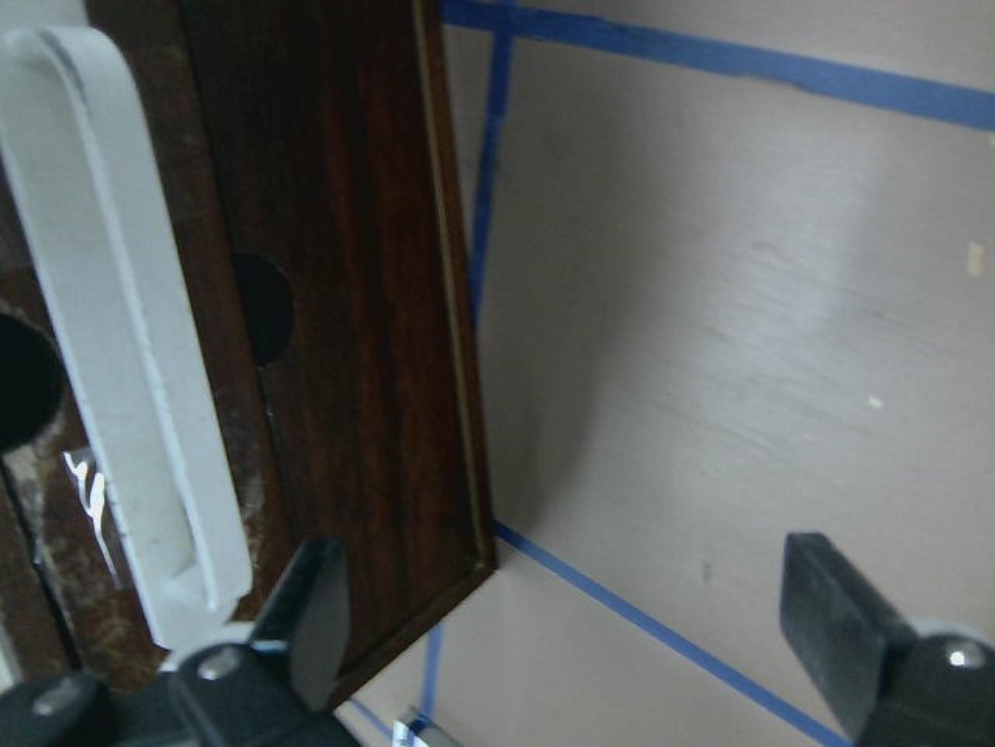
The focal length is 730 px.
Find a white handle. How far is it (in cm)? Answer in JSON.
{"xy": [73, 133], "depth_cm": 17.5}
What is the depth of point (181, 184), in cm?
21.9
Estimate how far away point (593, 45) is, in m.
0.260
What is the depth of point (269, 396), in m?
0.254
